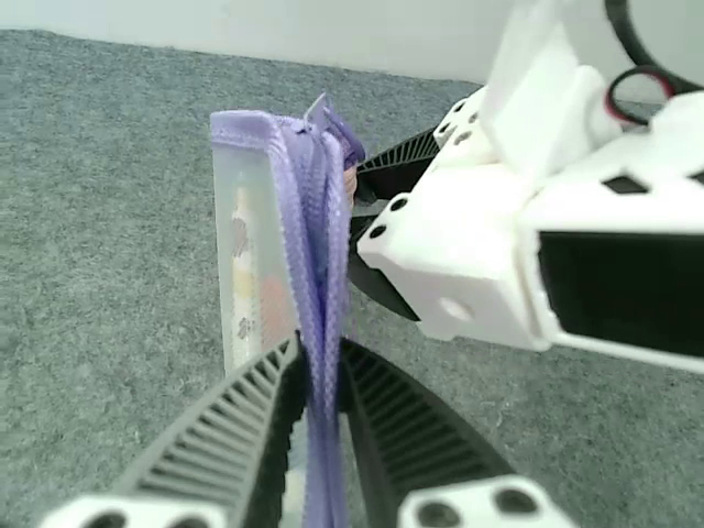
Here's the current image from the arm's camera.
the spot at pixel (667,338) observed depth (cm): 9
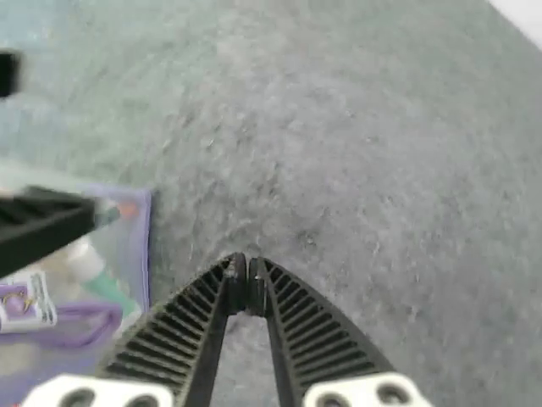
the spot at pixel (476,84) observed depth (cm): 37
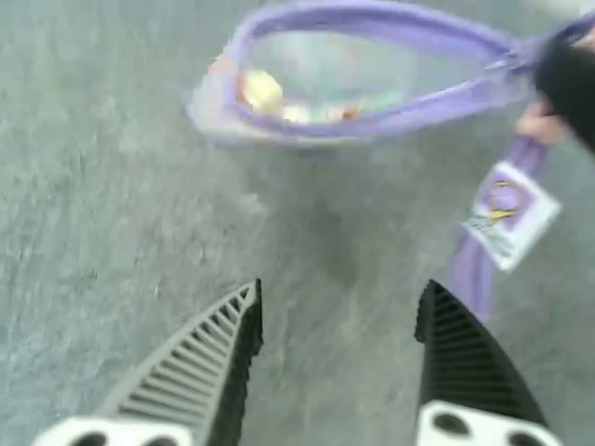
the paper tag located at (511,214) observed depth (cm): 15
